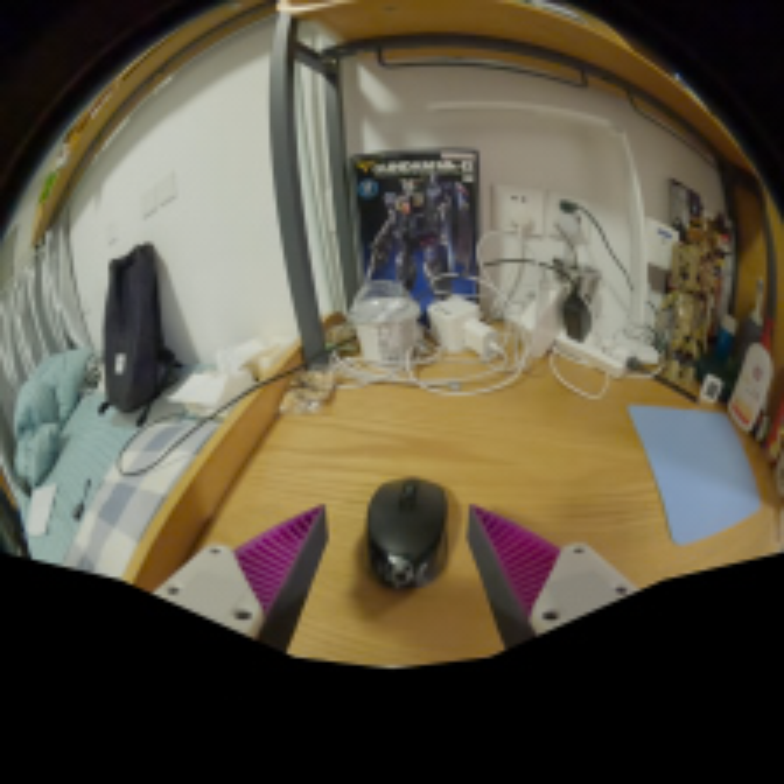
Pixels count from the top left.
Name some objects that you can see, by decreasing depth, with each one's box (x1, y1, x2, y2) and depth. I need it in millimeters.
white power adapter: [427, 294, 480, 354], 421 mm
white wall socket: [490, 186, 542, 234], 421 mm
white wall socket: [546, 192, 592, 245], 403 mm
white power adapter: [462, 318, 500, 360], 401 mm
Gundam model box: [350, 147, 480, 315], 400 mm
white power strip: [556, 332, 630, 378], 347 mm
black computer mouse: [368, 476, 448, 588], 204 mm

